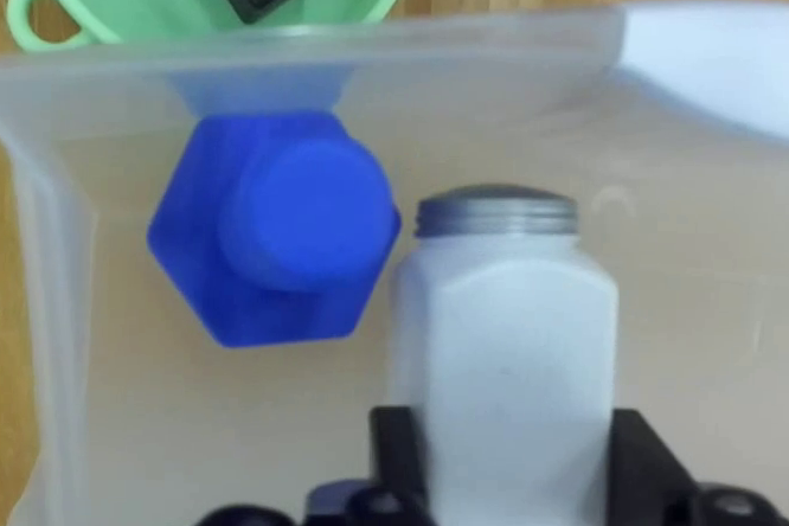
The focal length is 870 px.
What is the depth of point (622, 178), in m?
0.19
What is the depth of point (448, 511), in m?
0.15
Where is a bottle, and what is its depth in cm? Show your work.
Pixel: (504, 340)
Opposite edges: (390, 366), (612, 378)
Span in pixels = sqrt((612 - 390)**2 + (378 - 366)**2) = 222 px
Physical span ~ 4.1 cm
Distance = focal length * physical span / span in pixels = 870 * 4.1 / 222 = 16.1 cm
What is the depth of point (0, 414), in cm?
39.0
